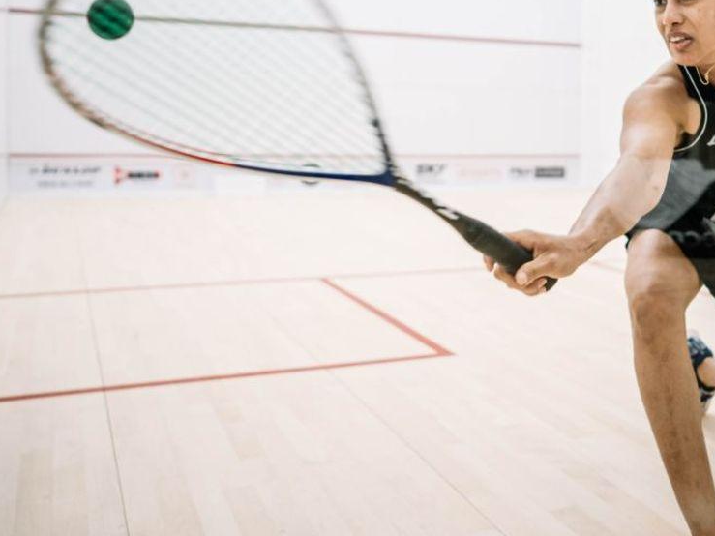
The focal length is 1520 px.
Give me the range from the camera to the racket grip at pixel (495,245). About 7.4 feet from the camera.
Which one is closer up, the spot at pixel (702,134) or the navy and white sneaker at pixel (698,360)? Pretty sure it's the spot at pixel (702,134).
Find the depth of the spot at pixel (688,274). It's about 8.8 feet away.
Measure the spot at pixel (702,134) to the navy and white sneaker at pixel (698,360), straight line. Around 2.7 feet.
